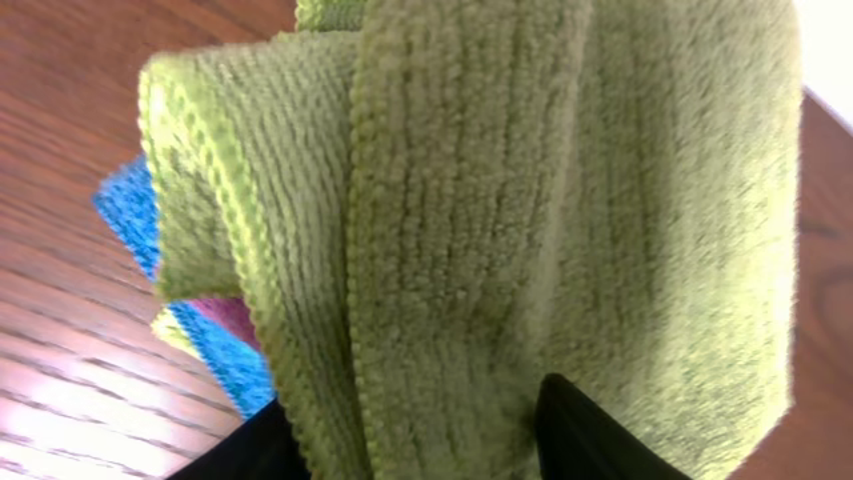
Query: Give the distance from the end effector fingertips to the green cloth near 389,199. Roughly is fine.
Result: My estimate: 5cm.
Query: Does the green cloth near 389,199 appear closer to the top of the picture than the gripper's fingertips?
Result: Yes.
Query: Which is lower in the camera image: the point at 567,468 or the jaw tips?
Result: In the camera image, the point at 567,468 appears lower than the jaw tips.
